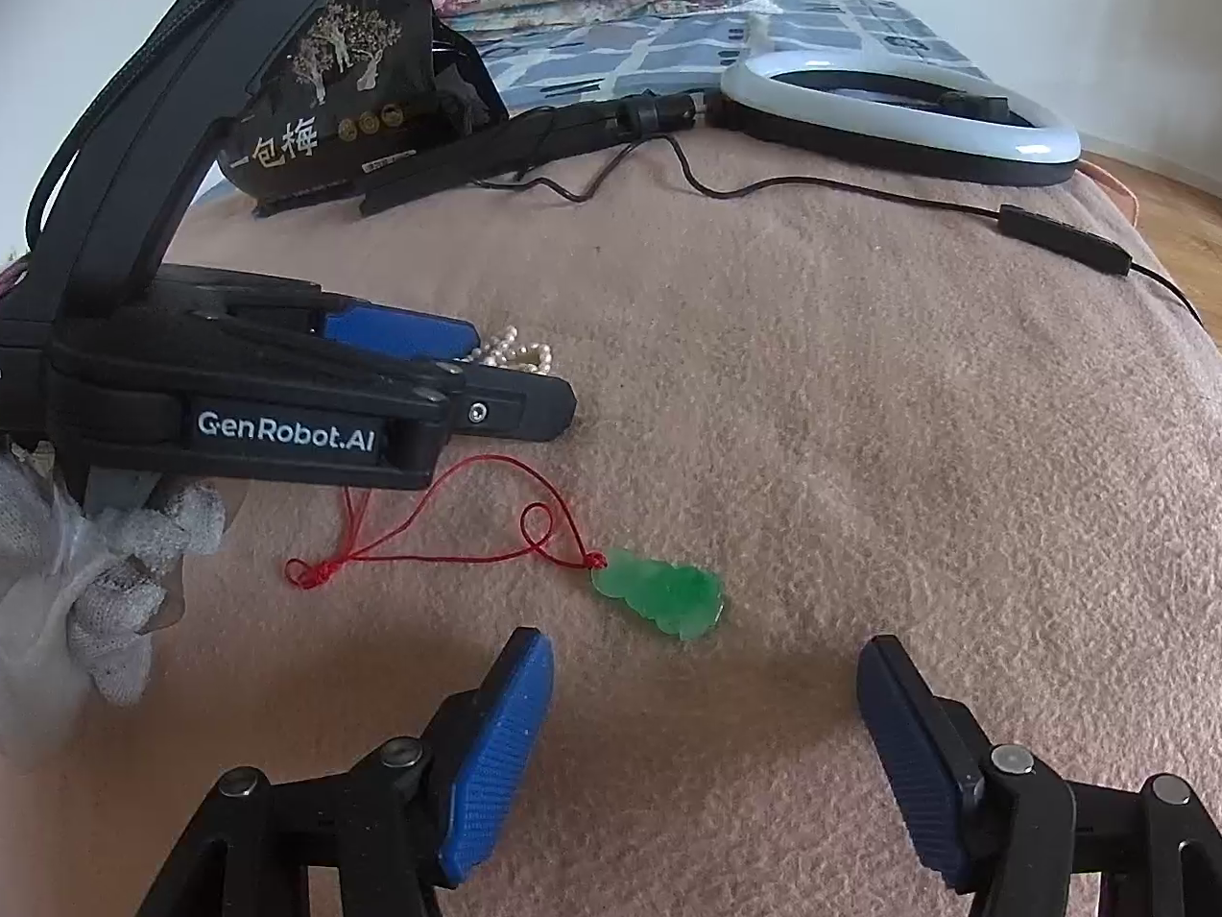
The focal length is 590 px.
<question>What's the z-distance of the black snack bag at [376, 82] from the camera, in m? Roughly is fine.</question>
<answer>Along the camera's viewing axis, the black snack bag at [376, 82] is 0.26 m out.</answer>
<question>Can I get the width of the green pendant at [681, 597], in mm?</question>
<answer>For the green pendant at [681, 597], the width is 14 mm.</answer>
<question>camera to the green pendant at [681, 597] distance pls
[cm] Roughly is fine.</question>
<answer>Measured from the camera, the green pendant at [681, 597] is 13 cm away.</answer>
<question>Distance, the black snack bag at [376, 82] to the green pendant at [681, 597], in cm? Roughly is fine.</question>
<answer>The distance of the black snack bag at [376, 82] from the green pendant at [681, 597] is about 35 cm.</answer>
